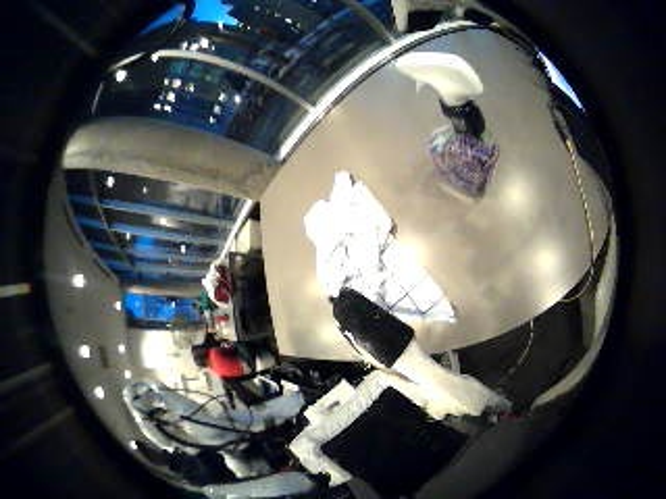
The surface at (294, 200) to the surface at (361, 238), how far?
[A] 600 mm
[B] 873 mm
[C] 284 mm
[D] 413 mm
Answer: D
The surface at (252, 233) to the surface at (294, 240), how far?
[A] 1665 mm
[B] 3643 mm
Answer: A
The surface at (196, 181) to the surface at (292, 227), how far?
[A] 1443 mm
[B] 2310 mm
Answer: A
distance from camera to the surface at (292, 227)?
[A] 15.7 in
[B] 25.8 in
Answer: B
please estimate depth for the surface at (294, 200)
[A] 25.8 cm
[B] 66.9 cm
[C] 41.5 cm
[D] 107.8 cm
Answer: B
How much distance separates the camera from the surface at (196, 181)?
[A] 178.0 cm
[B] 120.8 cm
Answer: B
